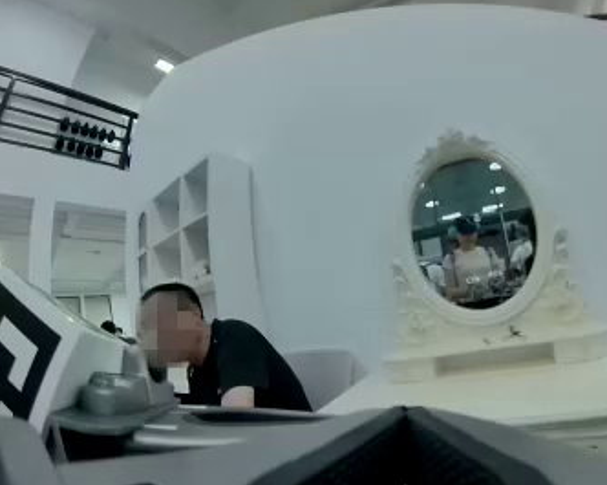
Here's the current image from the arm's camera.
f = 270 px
1. Which is the more distant of the surface at (229, 50) and the surface at (346, 63)?
the surface at (229, 50)
2. Does the camera see the surface at (437, 306) from a shorter distance than the table located at (553, 392)? (yes/no)
no
3. The surface at (492, 107) closer than 40 centimetres to the lens? (yes/no)
no
4. delta depth the surface at (328, 74) vs the surface at (553, 420), in cm? Write numbers in words.
one hundred seven centimetres
5. If I'm looking through this camera, how far away is the surface at (169, 152), in cm? Write numbers in words.
two hundred thirty-one centimetres
